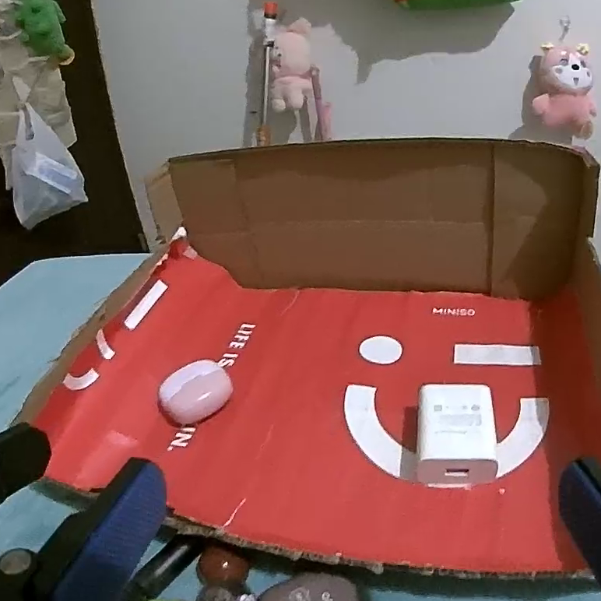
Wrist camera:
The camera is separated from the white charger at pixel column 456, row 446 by 255 mm.
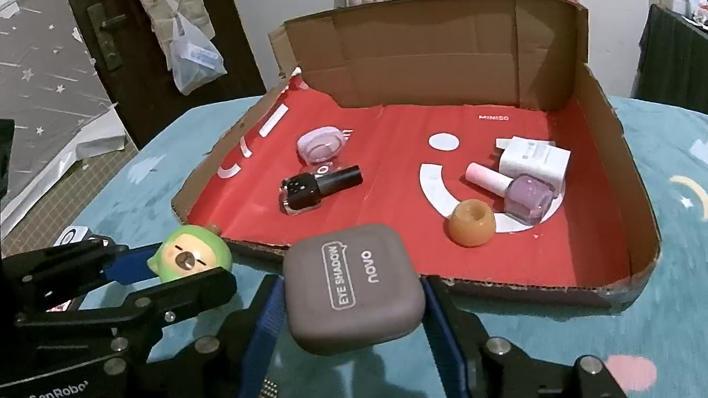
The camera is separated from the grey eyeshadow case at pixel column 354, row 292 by 108 mm.
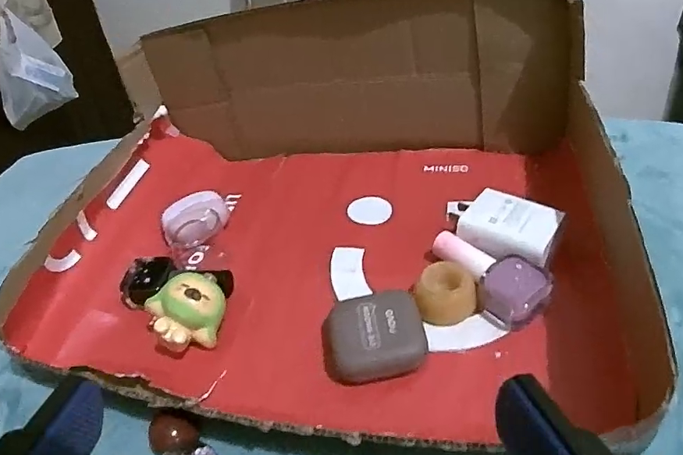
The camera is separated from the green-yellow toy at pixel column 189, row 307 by 265 mm.
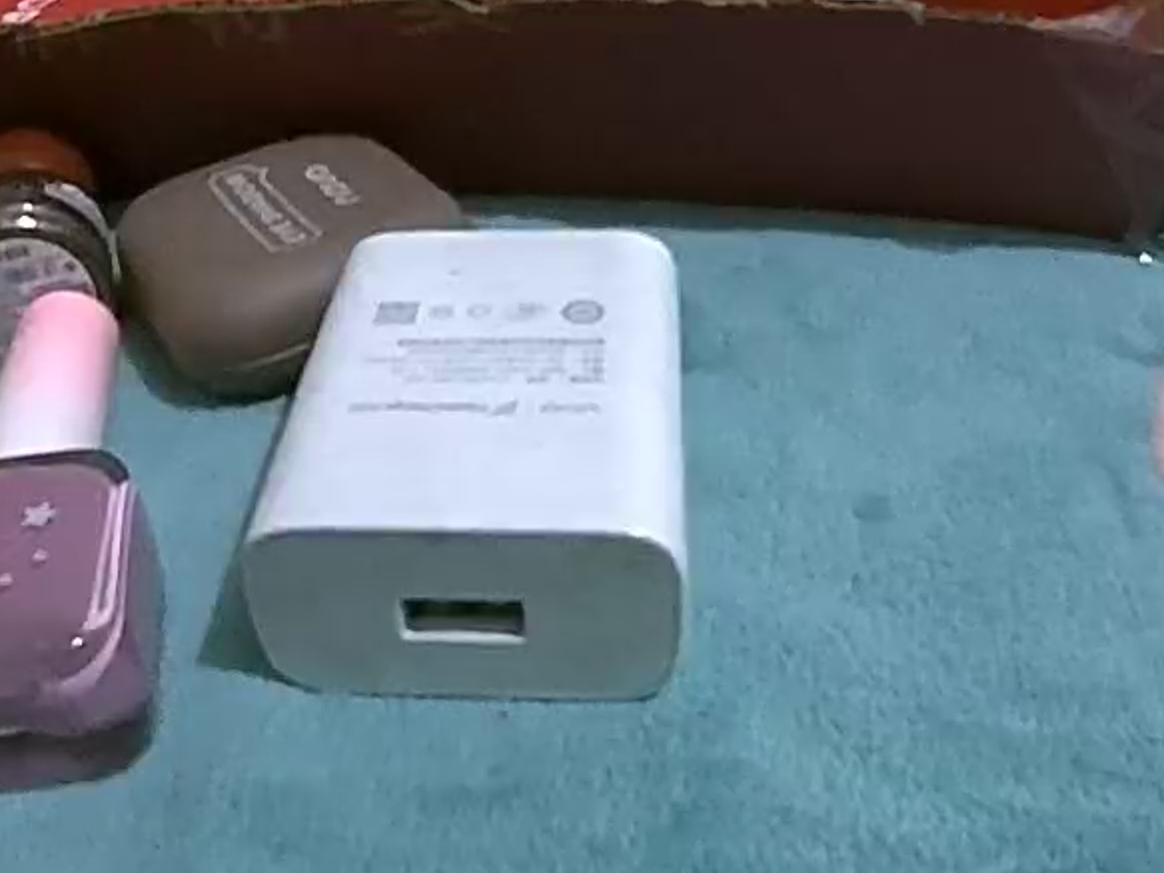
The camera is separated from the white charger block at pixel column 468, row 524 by 118 mm.
